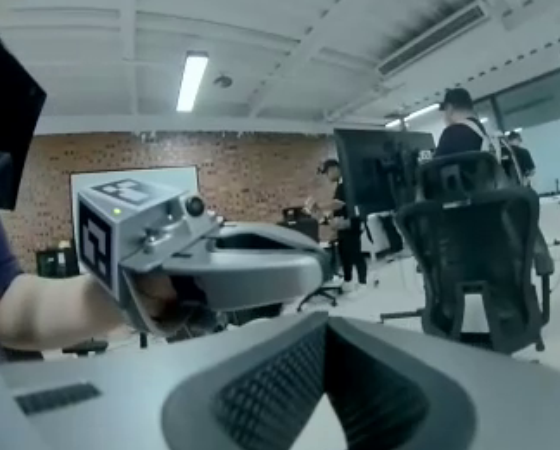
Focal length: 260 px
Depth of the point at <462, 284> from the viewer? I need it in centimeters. 83.1 centimeters.
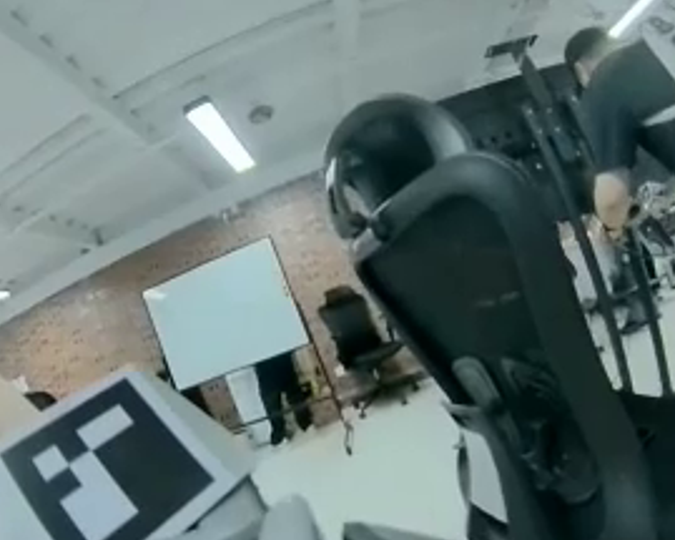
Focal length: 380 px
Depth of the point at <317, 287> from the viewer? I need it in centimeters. 401.7 centimeters.
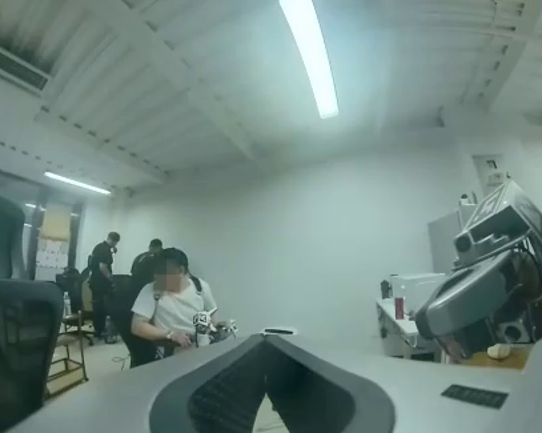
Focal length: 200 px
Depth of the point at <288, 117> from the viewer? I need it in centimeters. 240.2 centimeters.
